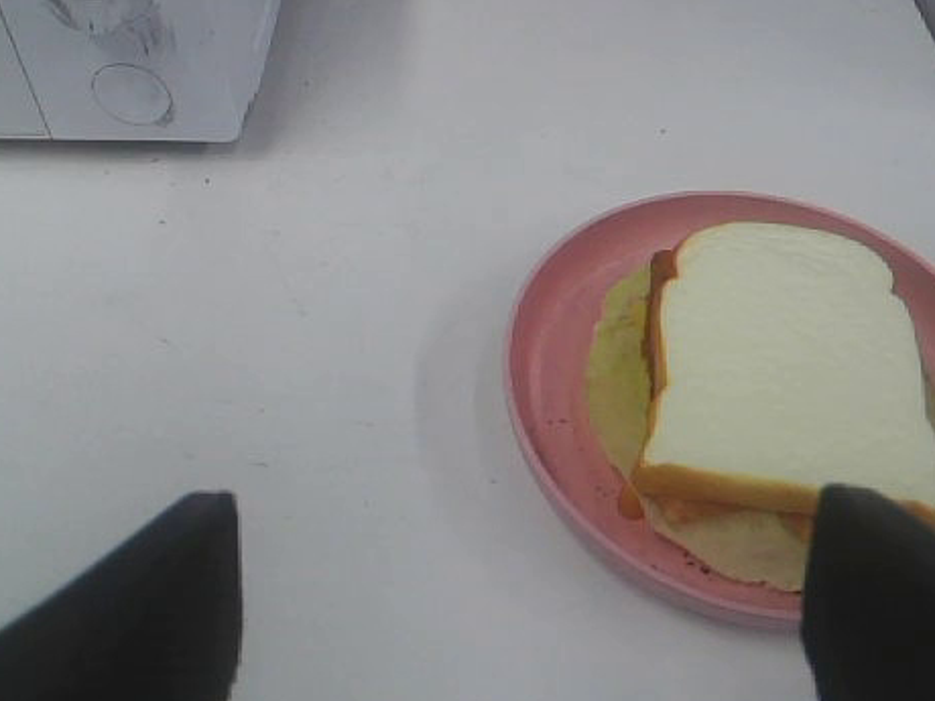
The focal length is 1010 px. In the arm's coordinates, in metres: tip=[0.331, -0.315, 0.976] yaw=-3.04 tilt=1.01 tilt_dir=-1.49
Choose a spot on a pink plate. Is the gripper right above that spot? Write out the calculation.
Pink plate: pixel (545, 358)
Spot straight below the gripper: below the image
Error right in the image ≈ 0.024 m
Error up in the image ≈ 0.193 m
Image right, in the arm's axes = (cos(yaw), sin(yaw)) = (cos(-3.04), sin(-3.04)) = (-0.995, -0.101)
Image up, in the arm's axes = (-sin(yaw), cos(yaw)) = (0.101, -0.995)
Move = error right × image right + error up × image up = 0.024 × (-0.995, -0.101) + 0.193 × (0.101, -0.995) = (-0.004, -0.194) m
Goal = tip + move = (0.331, -0.315) + (-0.004, -0.194) = (0.327, -0.509) m
Distance to move = √((-0.004)² + (-0.194)²) = 0.194 m
Lined up (within 0.02 m)? 0.194 ≥ 0.02, so no
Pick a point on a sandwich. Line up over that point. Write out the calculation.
Sandwich: pixel (789, 370)
Spot straight below the gripper: below the image
Error right in the image ≈ 0.112 m
Error up in the image ≈ 0.159 m
Image right, in the arm's axes = (cos(yaw), sin(yaw)) = (cos(-3.04), sin(-3.04)) = (-0.995, -0.101)
Image up, in the arm's axes = (-sin(yaw), cos(yaw)) = (0.101, -0.995)
Move = error right × image right + error up × image up = 0.112 × (-0.995, -0.101) + 0.159 × (0.101, -0.995) = (-0.095, -0.170) m
Goal = tip + move = (0.331, -0.315) + (-0.095, -0.170) = (0.236, -0.485) m
Distance to move = √((-0.095)² + (-0.170)²) = 0.195 m
Lined up before moving (within 0.02 m)? 0.195 ≥ 0.02, so no
